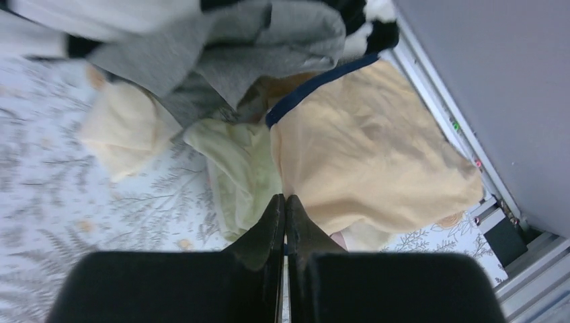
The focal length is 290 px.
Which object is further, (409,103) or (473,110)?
(473,110)

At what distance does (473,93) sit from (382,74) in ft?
0.42

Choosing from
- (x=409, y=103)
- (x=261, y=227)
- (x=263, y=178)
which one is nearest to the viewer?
(x=261, y=227)

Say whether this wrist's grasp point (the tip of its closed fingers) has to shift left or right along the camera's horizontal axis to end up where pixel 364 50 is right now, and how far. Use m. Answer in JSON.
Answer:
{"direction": "right", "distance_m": 0.081}

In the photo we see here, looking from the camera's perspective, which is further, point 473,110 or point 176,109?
point 473,110

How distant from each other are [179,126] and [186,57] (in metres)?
0.10

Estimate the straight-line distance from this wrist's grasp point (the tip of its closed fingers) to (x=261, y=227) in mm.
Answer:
52

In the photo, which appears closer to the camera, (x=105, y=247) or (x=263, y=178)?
(x=263, y=178)

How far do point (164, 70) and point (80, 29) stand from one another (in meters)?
0.09

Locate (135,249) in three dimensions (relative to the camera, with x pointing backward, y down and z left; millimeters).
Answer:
(-319, 93, 168)

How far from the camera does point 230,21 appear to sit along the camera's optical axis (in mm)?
203

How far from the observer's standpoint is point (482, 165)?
0.38m

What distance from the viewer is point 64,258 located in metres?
0.31

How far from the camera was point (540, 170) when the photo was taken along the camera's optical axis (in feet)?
1.09

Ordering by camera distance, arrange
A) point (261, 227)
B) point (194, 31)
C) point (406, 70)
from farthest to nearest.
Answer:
1. point (406, 70)
2. point (194, 31)
3. point (261, 227)

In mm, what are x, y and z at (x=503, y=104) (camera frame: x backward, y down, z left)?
(-315, -66, -236)

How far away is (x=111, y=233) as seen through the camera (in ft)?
1.03

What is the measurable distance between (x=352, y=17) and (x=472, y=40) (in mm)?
126

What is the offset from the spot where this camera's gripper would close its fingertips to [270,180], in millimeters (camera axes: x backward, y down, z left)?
(-105, -5, 14)

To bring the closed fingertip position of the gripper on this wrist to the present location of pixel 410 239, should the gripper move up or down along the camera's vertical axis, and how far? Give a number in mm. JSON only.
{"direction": "down", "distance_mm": 71}

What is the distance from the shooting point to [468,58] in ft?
1.02

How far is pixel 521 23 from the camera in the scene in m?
0.24

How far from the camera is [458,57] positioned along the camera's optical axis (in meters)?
0.32

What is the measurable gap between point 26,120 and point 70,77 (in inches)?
2.50

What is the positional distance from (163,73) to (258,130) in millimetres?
91

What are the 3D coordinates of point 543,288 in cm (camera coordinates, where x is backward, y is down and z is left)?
(-37.0, 15.9, -32.9)

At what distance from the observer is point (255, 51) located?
0.727 feet
